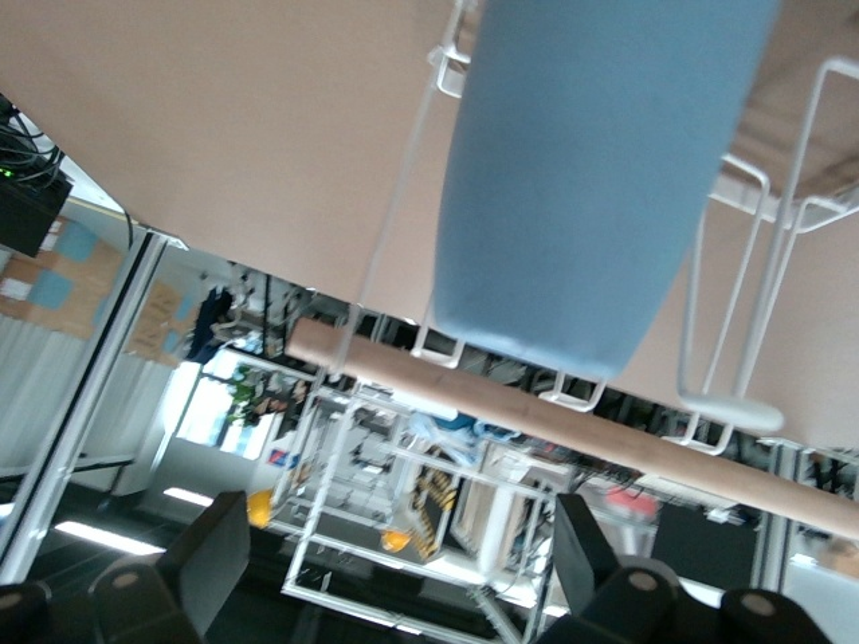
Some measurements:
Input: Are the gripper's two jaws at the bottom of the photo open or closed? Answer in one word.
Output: Open
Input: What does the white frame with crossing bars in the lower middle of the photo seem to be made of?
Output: It seems to be made of metal.
Input: Quick check: the wooden rod at (538, 416) or the spot at (591, 188), which is closer to the claw? Answer in a sentence.
Output: That's the wooden rod.
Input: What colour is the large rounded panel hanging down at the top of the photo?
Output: Light blue
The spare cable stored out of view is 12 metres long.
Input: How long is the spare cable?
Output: The spare cable is 12 metres long.
